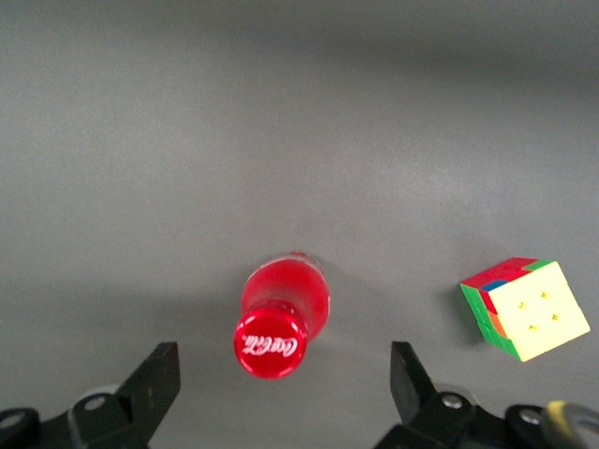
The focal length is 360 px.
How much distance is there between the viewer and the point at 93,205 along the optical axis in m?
0.33

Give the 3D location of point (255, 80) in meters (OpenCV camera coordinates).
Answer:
(-0.044, -0.131, 0.326)

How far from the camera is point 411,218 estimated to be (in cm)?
32.1

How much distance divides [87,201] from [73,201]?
0.043 ft

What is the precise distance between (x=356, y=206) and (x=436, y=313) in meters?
0.12

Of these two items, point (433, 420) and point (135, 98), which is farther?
point (135, 98)

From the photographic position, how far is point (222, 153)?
0.33m

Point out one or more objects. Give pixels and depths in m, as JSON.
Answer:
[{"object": "coke bottle", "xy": [277, 322], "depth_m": 0.141}]

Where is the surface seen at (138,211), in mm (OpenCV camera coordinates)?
(-149, -12, 325)

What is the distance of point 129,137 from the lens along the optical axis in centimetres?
32.6

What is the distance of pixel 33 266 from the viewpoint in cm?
32.5

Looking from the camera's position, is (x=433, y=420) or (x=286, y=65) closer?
(x=433, y=420)

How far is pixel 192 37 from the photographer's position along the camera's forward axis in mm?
327

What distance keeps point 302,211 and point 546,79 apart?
0.25 m

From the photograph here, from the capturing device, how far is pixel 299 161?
1.061 ft

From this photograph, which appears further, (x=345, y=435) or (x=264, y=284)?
(x=345, y=435)

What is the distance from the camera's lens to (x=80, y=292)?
1.063ft

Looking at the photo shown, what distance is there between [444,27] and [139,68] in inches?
11.01
